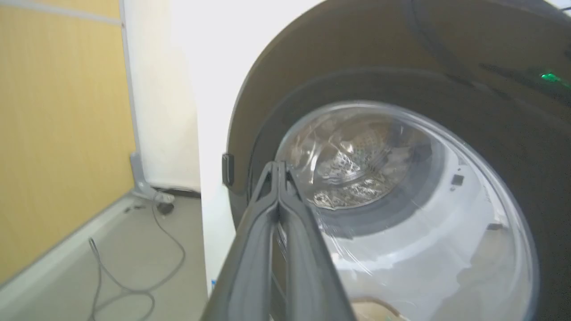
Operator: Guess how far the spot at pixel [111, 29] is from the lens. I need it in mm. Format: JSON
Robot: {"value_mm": 777}
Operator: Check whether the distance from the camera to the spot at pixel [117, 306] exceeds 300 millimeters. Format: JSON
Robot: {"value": true}
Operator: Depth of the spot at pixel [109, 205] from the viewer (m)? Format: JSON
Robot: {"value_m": 0.90}
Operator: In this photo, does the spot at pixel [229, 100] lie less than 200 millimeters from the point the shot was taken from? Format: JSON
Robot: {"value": false}
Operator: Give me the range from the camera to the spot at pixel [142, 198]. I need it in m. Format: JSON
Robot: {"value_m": 1.07}
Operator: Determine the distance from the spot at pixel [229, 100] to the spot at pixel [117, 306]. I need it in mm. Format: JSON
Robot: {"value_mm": 697}
